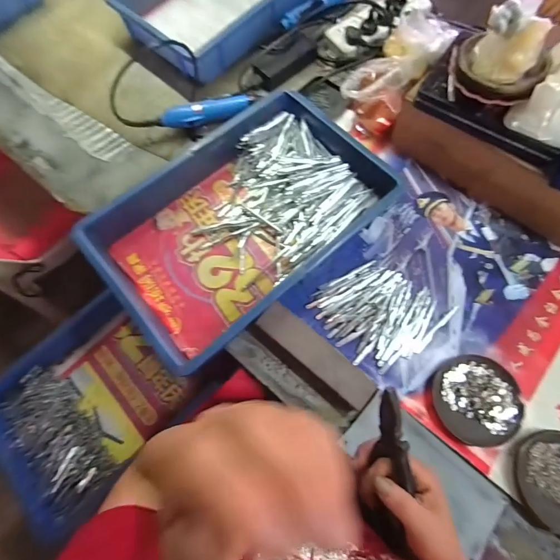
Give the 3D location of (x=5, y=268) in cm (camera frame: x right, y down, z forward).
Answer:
(-65.6, -2.9, 80.3)

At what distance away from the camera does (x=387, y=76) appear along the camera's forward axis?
0.542 m

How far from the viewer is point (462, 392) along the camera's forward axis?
1.509 ft

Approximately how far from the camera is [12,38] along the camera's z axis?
0.781 m

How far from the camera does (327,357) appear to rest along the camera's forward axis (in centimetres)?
48.1

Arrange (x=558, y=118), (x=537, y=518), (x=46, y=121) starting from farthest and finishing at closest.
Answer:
1. (x=46, y=121)
2. (x=558, y=118)
3. (x=537, y=518)

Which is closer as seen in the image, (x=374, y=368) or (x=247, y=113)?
(x=374, y=368)

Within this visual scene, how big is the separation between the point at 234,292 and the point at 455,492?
0.400 m

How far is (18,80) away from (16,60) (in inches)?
3.08

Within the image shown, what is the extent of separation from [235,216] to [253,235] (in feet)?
0.149

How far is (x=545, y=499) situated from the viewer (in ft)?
1.371

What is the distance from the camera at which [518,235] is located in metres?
0.552

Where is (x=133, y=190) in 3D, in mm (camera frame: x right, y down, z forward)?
(-224, -138, 515)

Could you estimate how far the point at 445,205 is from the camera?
0.579 m

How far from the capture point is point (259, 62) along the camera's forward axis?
0.658 metres

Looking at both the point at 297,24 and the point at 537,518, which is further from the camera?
the point at 297,24

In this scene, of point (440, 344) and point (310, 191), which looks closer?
point (440, 344)

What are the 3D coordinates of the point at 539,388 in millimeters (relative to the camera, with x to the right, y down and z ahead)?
(366, 153, 475)

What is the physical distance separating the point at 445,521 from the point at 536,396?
26.0 cm

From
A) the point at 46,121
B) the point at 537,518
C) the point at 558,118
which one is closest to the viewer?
the point at 537,518

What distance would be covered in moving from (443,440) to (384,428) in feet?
0.565

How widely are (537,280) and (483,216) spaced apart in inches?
5.08

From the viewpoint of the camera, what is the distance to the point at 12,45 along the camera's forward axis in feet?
2.537
